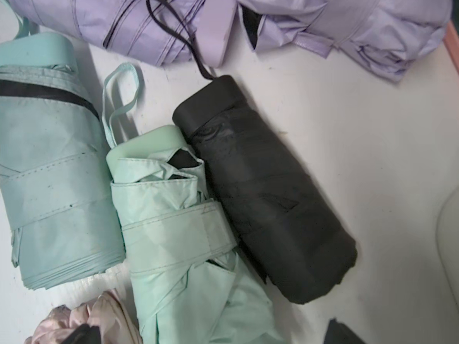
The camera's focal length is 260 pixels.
**Question:** After the wrist spins the camera half a turn around its viewing axis, where would the black umbrella at pixel (264, 208) be relative to the mint umbrella at pixel (187, 240): right or left?
**Answer:** Left

**Question:** For an observer opposite the camera and looking at it, does the black umbrella at pixel (264, 208) appear to the right of the mint umbrella at pixel (187, 240)?
**Answer:** No

